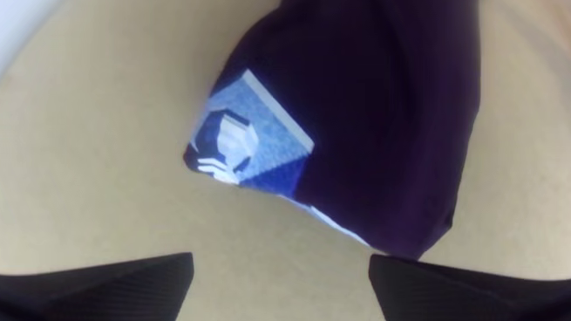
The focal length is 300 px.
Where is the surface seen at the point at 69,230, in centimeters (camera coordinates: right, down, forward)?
(-14.8, 4.5, 16.3)

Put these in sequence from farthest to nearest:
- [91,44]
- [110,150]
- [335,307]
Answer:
[91,44] > [110,150] > [335,307]

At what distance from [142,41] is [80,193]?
130mm

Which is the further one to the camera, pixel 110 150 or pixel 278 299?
pixel 110 150

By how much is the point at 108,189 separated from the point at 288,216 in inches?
4.74

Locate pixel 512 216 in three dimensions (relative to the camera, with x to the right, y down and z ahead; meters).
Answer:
(0.179, 0.040, 0.184)

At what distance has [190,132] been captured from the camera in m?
0.19

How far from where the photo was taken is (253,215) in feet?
0.57

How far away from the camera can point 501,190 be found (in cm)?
19.1

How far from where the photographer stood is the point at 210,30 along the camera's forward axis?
0.723ft

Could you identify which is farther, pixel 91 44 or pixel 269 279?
pixel 91 44

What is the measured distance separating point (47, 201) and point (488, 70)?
0.39 meters

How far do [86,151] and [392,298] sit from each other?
209 millimetres

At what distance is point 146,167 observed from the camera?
0.18 m

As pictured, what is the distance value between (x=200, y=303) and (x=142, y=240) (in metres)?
0.05

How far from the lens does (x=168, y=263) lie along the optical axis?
8.5 cm

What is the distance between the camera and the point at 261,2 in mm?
234

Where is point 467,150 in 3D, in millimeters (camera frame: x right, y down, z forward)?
(136, -10, 196)

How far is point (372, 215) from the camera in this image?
154mm

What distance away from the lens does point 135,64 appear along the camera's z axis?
20.7cm

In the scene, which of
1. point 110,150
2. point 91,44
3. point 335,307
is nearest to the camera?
point 335,307

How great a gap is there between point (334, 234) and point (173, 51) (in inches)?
6.99
